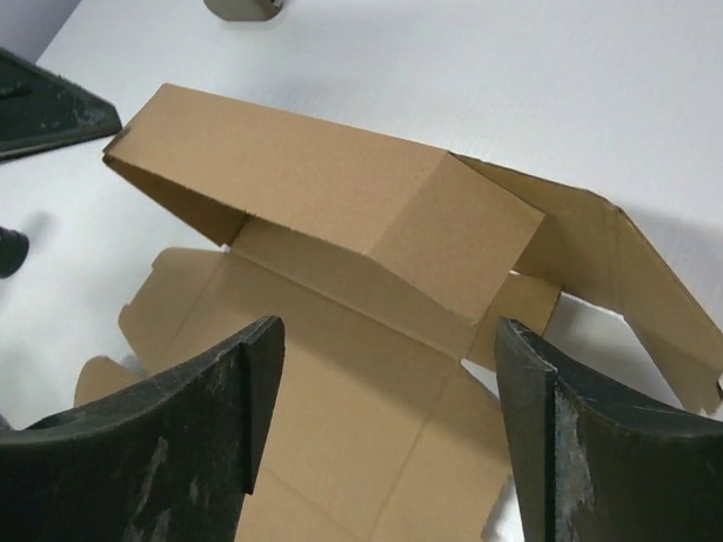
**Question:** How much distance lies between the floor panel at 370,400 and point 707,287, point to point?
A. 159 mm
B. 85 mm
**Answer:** A

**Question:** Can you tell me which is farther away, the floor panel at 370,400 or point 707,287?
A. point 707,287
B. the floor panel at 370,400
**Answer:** B

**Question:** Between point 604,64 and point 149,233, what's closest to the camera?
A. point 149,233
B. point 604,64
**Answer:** B

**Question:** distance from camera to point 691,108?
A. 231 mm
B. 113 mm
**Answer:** A

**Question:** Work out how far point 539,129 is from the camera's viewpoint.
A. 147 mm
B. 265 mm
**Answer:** B

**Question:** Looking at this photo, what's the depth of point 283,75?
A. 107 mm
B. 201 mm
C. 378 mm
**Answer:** C

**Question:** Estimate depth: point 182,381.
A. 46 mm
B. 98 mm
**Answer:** B

